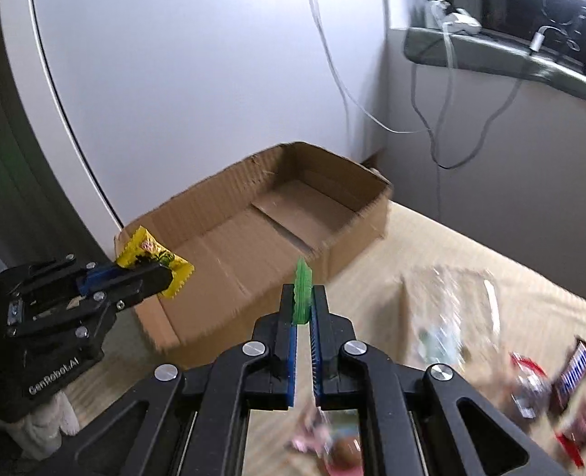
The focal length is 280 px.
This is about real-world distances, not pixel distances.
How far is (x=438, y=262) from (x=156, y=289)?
258 mm

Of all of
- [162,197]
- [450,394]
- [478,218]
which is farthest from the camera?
[478,218]

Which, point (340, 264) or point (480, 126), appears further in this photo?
point (480, 126)

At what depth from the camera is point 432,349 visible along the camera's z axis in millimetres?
175

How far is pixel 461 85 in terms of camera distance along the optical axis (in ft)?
1.407

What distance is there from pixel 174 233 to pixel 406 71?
56.6 cm

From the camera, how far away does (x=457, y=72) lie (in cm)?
41.6

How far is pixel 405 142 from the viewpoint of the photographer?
62.3 centimetres

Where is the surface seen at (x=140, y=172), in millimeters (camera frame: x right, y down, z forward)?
(-196, -80, 314)

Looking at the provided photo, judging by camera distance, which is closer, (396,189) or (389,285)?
(389,285)

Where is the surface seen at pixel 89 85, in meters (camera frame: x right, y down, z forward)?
(-0.225, -0.162, 0.211)

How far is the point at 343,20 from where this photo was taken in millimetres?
396

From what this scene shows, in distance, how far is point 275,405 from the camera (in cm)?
7.0

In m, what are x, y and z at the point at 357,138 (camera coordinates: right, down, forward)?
(0.145, -0.224, 0.597)

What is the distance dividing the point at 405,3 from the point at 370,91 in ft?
0.879

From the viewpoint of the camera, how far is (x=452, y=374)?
6.3 centimetres

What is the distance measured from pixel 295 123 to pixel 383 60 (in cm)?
29.7

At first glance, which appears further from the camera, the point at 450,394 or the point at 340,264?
the point at 340,264

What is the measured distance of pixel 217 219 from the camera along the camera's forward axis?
343 mm

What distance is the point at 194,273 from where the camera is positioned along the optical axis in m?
0.293

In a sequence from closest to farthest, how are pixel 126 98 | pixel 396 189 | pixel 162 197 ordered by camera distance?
pixel 126 98 → pixel 162 197 → pixel 396 189

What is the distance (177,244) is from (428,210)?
24.52 inches

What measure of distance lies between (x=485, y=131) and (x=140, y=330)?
66.6 centimetres
